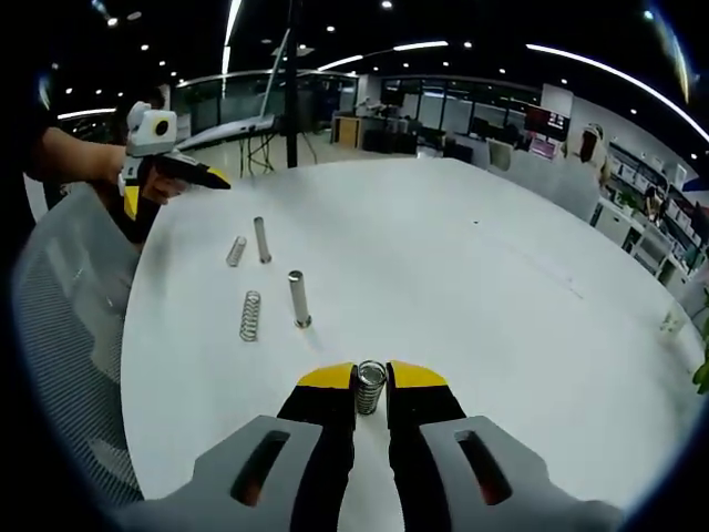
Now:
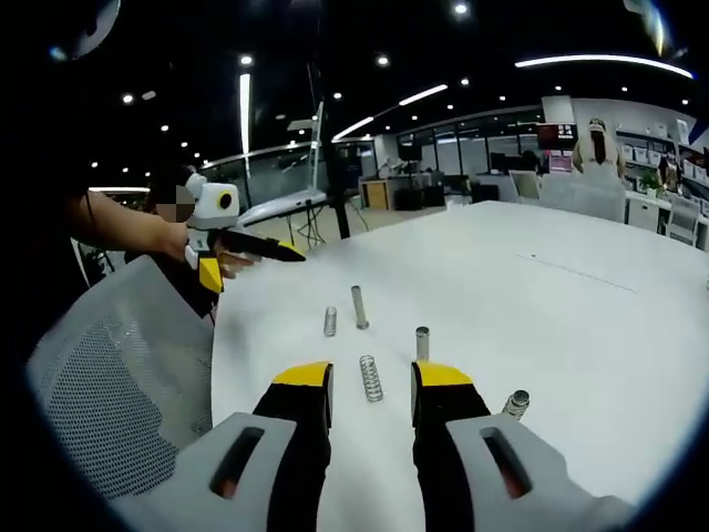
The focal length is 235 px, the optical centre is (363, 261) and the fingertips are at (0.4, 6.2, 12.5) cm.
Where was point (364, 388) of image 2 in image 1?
[241, 325]
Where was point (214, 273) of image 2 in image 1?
[132, 202]
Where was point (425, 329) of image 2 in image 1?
[299, 274]
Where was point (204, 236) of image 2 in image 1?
[137, 163]
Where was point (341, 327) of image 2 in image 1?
[246, 258]
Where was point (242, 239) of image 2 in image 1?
[175, 165]
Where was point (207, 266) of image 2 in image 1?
[129, 195]
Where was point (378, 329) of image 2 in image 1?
[278, 266]
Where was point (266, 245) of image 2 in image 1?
[196, 171]
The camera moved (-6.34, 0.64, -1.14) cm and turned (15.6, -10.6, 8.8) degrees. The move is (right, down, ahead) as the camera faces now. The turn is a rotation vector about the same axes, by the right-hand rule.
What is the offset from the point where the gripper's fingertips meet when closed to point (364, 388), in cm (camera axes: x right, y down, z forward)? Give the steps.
Same point in image 1: (241, 325)
Lens distortion: too large to triangulate
Estimated depth ≈ 20.5 cm
Right of the camera ≈ 0.1 cm
Down from the camera ≈ 12.3 cm
From the fingertips = (right, down, depth) - fingertips = (0.1, 12.3, 20.5) - (0.4, 6.2, 12.5) = (-0.3, 6.1, 8.0) cm
If I closed now, would that point be between the fingertips? no
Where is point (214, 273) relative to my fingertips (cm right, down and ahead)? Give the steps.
Same point in image 1: (132, 202)
Lens distortion: too large to triangulate
Estimated depth ≈ 21.9 cm
Right of the camera ≈ -16.2 cm
Down from the camera ≈ 1.3 cm
From the fingertips = (right, down, depth) - fingertips = (-16.2, 1.3, 21.9) - (0.4, 6.2, 12.5) = (-16.6, -4.9, 9.4) cm
If I closed now, would that point be between the fingertips? no
